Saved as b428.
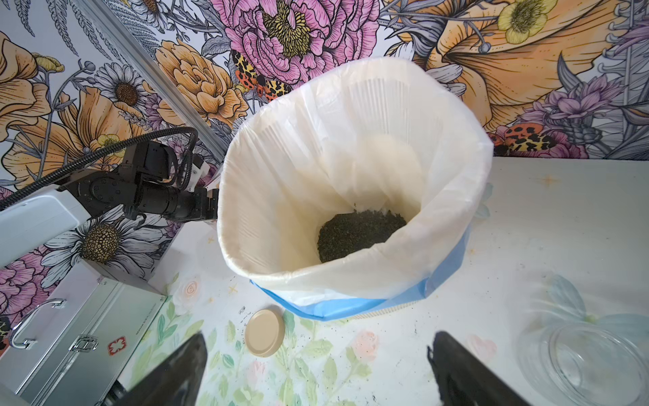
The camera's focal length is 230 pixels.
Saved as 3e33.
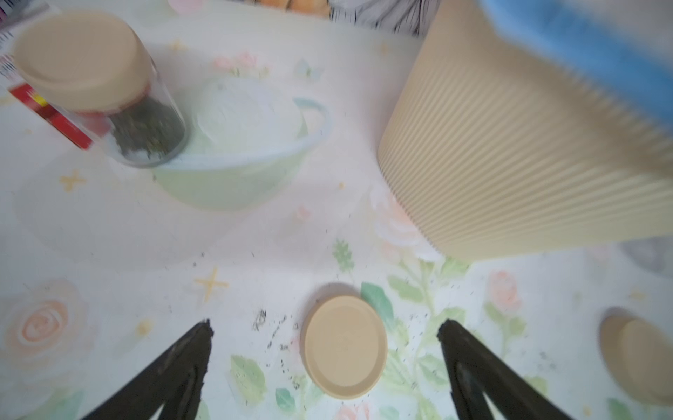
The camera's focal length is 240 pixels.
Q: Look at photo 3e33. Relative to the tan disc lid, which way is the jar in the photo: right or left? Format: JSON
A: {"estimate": "left"}
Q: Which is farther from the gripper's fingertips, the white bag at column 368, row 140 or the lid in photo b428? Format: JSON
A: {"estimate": "lid"}
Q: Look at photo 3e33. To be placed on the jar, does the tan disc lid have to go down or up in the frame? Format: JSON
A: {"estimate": "up"}
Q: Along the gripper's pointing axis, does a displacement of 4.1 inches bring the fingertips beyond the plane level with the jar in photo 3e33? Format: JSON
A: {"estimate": false}
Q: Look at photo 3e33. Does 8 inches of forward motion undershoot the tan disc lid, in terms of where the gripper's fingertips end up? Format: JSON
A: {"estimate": false}
